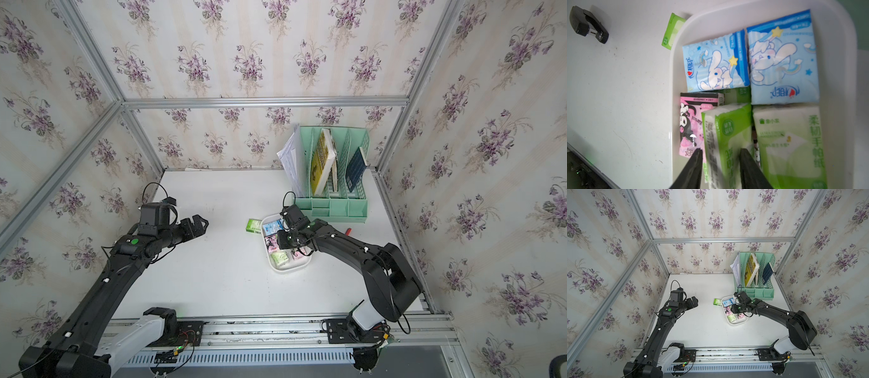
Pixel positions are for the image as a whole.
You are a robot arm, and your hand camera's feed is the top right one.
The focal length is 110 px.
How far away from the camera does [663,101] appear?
211 millimetres

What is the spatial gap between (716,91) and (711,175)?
0.07m

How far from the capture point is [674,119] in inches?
4.85

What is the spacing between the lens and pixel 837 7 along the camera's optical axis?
0.08m

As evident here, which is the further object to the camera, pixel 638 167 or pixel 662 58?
pixel 638 167

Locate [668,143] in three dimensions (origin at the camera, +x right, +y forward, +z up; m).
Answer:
(-0.097, 0.208, -0.091)

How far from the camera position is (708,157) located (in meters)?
0.08

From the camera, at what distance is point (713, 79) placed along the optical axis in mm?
114

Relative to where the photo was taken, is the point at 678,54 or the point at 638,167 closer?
the point at 678,54

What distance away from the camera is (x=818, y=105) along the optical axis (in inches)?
3.71

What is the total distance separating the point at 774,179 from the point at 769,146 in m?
0.03

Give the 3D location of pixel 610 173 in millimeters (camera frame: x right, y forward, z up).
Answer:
(-274, 268, -188)

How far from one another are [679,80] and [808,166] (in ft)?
0.47

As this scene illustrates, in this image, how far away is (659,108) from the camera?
21.4cm

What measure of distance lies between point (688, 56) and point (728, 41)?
0.158ft

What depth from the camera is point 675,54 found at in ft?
0.40
